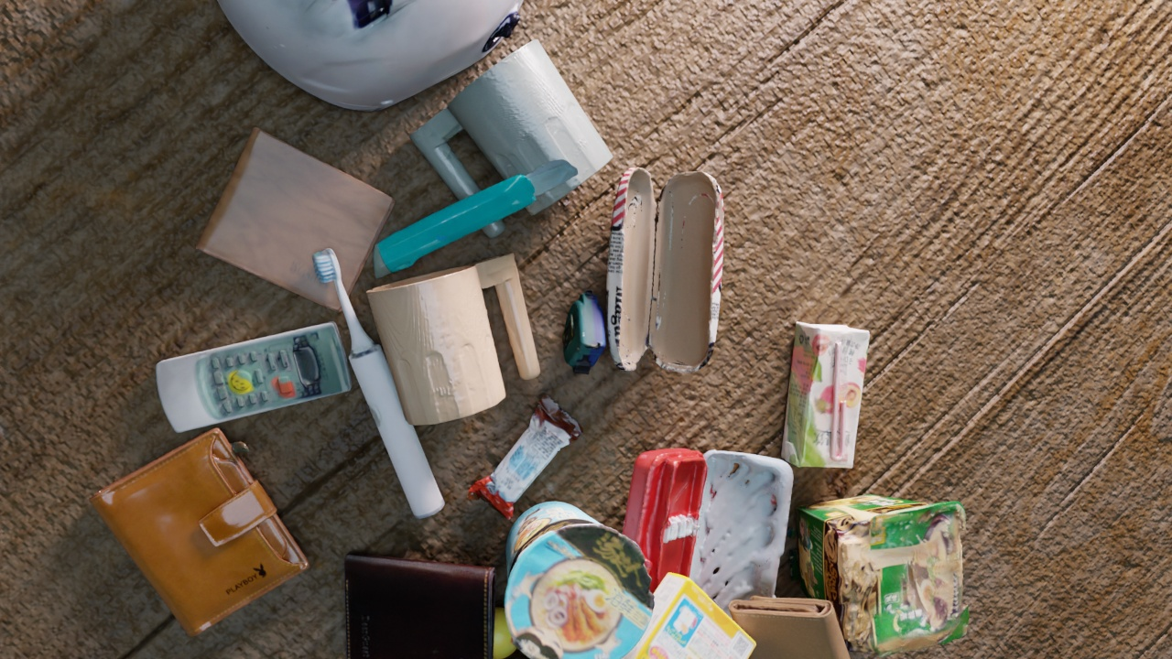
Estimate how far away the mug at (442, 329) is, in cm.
64.4
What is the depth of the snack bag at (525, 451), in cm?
68.3
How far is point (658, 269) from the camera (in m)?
0.628
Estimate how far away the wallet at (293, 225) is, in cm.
63.4
